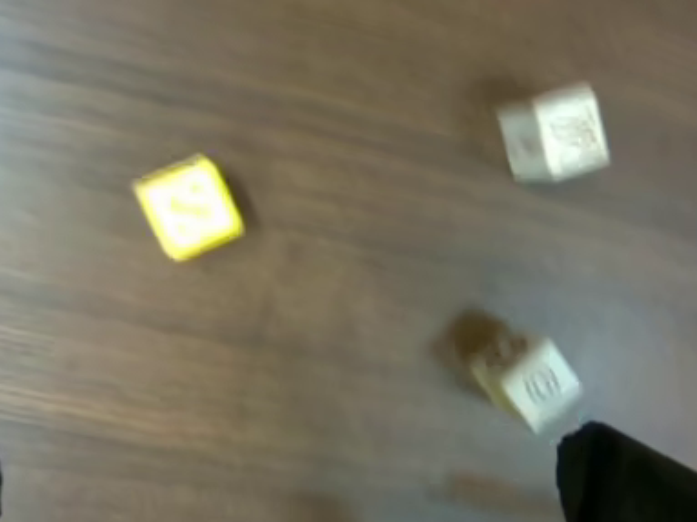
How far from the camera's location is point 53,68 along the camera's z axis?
0.223 metres

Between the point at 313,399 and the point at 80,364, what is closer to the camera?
the point at 80,364

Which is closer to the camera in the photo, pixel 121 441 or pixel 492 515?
pixel 121 441

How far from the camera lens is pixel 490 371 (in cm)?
27.7

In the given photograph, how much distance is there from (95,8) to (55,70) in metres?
0.030

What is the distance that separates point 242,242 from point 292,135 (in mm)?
51

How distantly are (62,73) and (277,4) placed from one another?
9.3 cm

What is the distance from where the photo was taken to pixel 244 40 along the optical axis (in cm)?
24.4

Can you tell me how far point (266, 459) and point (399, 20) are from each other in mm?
205

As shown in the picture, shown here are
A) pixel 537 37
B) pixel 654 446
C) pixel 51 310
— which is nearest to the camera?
pixel 51 310

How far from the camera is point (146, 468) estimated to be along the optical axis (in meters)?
0.252

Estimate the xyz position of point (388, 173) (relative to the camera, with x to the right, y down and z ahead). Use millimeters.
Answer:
(17, -39, 269)

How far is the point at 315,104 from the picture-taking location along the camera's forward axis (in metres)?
0.255

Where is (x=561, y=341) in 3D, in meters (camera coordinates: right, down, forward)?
(0.104, 0.039, 0.304)

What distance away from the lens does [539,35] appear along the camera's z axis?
0.924 feet

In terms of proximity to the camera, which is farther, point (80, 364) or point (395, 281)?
point (395, 281)

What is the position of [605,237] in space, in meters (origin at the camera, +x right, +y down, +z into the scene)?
(0.125, -0.012, 0.304)

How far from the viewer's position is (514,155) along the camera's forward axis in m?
0.277

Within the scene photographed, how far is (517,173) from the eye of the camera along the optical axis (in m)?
0.282

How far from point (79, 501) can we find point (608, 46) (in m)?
0.320

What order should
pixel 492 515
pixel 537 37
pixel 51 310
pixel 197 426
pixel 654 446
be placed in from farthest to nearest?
pixel 654 446 → pixel 492 515 → pixel 537 37 → pixel 197 426 → pixel 51 310

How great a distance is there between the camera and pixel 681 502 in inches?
2.95

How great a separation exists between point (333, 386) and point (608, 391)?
145mm
